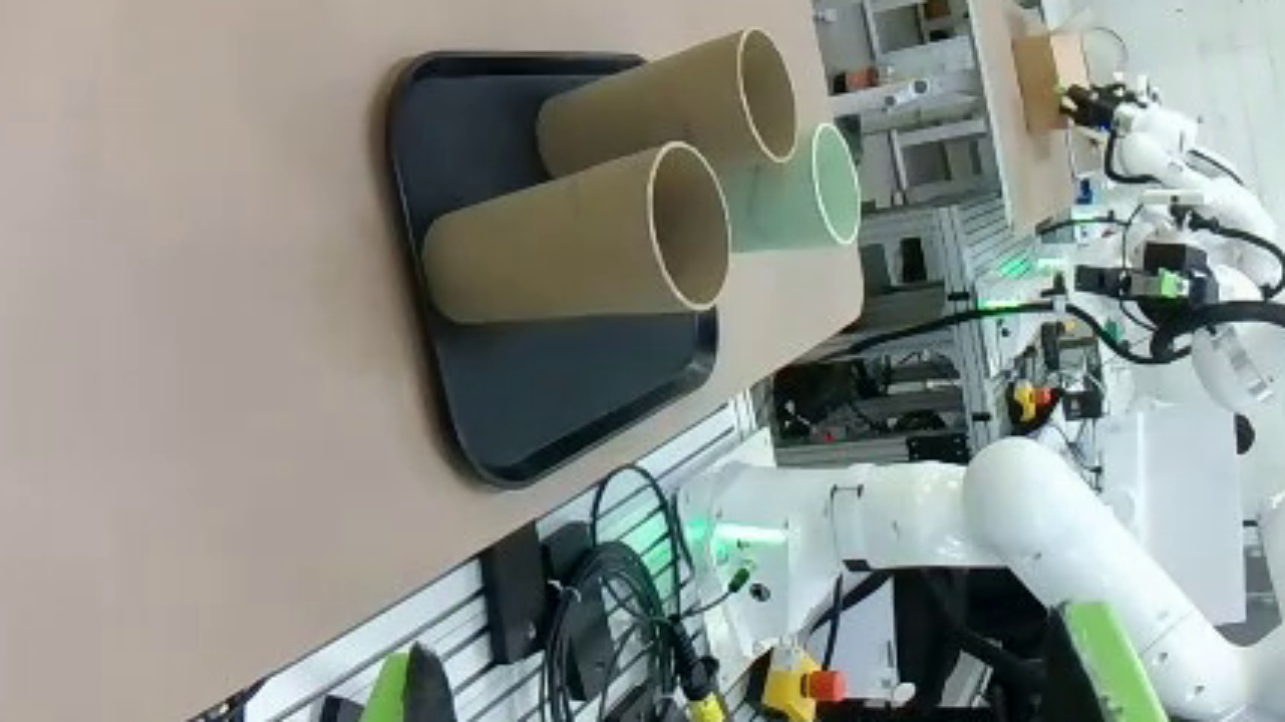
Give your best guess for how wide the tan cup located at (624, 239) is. about 71 mm
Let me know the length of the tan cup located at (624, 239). about 172 mm
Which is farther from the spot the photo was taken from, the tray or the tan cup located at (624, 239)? the tray
